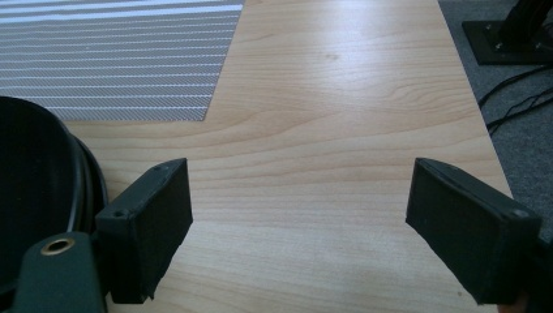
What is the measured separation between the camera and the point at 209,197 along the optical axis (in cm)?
16.8

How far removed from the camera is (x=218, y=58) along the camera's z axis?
245 mm

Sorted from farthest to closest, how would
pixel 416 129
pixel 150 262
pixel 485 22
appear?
pixel 485 22
pixel 416 129
pixel 150 262

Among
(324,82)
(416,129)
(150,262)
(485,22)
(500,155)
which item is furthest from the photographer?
(485,22)

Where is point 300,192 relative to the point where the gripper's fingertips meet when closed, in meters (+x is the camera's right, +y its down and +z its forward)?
(0.005, 0.014, 0.050)

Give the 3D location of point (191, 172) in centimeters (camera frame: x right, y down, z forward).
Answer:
(-5.4, 1.1, 18.0)

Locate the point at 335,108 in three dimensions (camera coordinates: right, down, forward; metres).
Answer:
(0.041, -0.033, 0.196)

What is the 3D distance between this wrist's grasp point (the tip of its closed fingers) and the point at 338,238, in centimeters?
5.4

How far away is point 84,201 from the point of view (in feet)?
0.391

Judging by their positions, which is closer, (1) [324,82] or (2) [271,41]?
(1) [324,82]

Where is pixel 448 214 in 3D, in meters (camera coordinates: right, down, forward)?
(0.048, 0.016, 0.079)

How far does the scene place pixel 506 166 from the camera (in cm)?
92.2

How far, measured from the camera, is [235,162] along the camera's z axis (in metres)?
0.180

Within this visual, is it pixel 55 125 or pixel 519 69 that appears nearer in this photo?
pixel 55 125

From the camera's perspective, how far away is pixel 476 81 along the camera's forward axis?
1.143 metres

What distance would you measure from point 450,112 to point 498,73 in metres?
1.295

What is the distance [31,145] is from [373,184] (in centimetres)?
19.1

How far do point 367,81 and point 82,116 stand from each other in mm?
221

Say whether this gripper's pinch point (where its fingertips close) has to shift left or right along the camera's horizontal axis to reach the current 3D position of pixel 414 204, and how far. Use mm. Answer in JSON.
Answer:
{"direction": "right", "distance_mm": 37}

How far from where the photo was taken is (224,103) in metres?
0.212

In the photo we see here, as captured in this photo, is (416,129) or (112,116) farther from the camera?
(112,116)

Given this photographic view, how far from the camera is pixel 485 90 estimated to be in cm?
111.0

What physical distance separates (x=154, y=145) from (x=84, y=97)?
9.5 centimetres

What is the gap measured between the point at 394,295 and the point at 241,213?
8.5 cm

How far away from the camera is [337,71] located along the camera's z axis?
21.9 centimetres

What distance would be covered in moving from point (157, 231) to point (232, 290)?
0.254ft

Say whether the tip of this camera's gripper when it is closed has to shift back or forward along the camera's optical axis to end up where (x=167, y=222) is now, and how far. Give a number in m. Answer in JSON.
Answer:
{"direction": "back", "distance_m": 0.032}
